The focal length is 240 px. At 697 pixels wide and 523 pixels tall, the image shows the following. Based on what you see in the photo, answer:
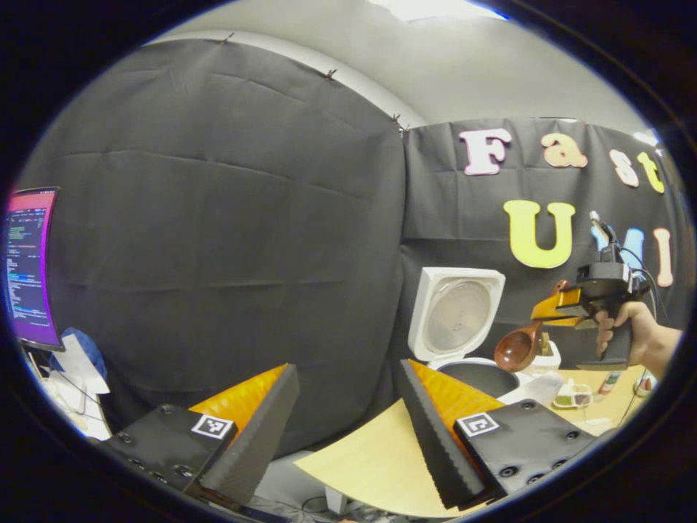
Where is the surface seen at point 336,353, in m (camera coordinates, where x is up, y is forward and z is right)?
(-0.464, 0.957, -0.053)

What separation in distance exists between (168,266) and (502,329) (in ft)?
4.24

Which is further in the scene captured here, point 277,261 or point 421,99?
point 421,99

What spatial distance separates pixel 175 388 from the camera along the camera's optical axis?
477 millimetres

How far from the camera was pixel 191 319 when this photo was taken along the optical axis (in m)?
0.55

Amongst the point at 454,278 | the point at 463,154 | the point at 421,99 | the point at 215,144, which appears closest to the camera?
the point at 454,278

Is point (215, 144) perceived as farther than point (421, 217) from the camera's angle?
No

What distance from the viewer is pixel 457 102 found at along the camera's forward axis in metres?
2.05

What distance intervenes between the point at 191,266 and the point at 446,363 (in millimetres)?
757

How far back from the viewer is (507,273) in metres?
0.85

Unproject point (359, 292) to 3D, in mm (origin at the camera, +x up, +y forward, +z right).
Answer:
(-161, 1052, 48)

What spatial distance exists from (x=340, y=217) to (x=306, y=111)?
0.57 meters

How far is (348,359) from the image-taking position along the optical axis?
1011 millimetres

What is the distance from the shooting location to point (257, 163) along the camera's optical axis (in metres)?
0.67

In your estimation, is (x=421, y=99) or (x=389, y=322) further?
(x=421, y=99)

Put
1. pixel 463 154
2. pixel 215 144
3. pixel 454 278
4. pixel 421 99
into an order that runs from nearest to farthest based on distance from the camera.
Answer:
pixel 454 278 < pixel 215 144 < pixel 463 154 < pixel 421 99

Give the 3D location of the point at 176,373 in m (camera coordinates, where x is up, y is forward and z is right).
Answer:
(-0.396, 0.491, -0.538)

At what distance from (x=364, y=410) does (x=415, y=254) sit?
1066 millimetres

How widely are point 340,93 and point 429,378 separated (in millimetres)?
1373

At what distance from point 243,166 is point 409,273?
95.6cm

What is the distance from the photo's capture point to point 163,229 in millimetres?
481

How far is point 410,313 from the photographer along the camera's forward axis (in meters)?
1.16

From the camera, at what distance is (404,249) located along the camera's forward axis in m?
1.23
